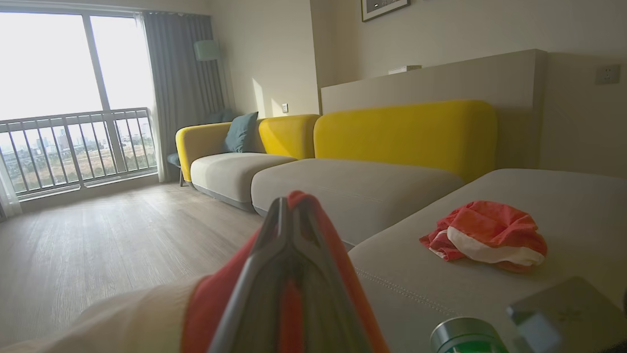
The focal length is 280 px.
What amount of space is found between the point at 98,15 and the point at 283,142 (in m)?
2.716

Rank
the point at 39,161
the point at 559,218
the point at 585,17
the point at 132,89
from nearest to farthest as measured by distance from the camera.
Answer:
the point at 559,218, the point at 585,17, the point at 39,161, the point at 132,89

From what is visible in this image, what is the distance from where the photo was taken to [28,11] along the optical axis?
8.200 feet

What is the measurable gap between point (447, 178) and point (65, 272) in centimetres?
198.9

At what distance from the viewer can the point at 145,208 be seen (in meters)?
2.365

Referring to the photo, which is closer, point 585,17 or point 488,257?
point 488,257

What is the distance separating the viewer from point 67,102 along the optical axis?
2.805 metres

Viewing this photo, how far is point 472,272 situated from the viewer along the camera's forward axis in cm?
53.6

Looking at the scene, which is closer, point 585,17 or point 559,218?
point 559,218

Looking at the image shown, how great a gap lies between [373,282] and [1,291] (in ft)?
6.055

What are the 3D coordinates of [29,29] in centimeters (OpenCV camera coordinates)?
(-290.0, -150.4, 252.3)

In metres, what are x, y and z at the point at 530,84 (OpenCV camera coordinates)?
(1.016, -0.433, 1.324)

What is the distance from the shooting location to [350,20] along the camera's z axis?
2.360 metres

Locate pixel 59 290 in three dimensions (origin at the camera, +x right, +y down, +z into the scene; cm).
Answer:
(-121.9, 54.8, 123.4)

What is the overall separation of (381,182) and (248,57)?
8.463ft

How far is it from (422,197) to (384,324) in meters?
0.632

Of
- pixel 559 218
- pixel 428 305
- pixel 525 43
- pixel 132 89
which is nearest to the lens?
pixel 428 305

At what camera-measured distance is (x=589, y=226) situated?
2.094 feet

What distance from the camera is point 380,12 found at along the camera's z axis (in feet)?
7.004

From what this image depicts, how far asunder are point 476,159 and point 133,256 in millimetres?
1876

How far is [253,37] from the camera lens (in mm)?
2970

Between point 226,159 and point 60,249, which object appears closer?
point 60,249

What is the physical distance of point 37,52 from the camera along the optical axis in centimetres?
258.5
